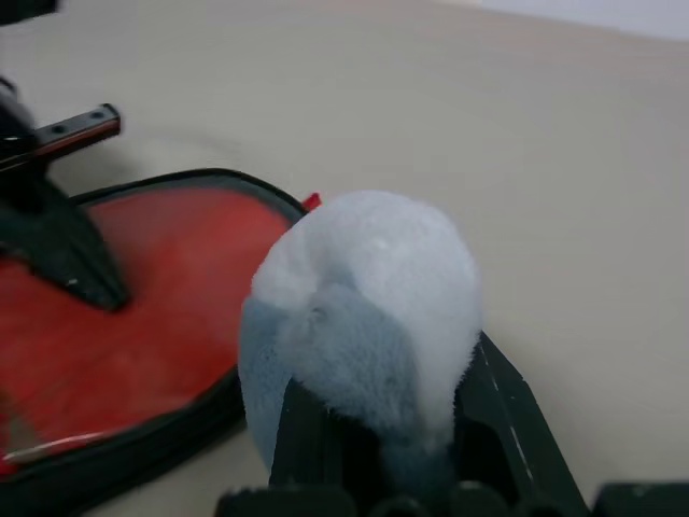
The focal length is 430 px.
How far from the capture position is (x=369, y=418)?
2.31 inches

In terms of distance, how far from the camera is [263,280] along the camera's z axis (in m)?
0.094

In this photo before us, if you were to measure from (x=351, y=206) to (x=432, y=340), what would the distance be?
3.5 centimetres

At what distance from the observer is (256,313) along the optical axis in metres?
0.092

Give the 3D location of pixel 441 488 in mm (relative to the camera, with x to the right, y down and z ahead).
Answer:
(15, 33, 61)

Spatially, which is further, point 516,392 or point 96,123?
point 96,123

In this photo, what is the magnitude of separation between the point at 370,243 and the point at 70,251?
5.79 inches

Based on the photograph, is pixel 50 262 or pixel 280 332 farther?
pixel 50 262

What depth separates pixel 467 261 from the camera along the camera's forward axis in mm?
76

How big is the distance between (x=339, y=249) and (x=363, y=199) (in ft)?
0.054

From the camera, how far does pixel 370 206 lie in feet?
0.276

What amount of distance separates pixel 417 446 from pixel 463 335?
0.018m

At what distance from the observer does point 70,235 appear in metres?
0.170

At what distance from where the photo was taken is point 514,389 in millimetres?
63

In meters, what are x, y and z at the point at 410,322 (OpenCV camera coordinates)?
(0.010, 0.009, 0.062)

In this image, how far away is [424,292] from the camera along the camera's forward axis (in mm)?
65

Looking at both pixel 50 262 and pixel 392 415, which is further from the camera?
pixel 50 262

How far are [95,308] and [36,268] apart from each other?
0.026 meters

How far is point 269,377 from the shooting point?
3.29 inches

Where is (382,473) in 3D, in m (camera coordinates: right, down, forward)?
(0.006, 0.031, 0.060)
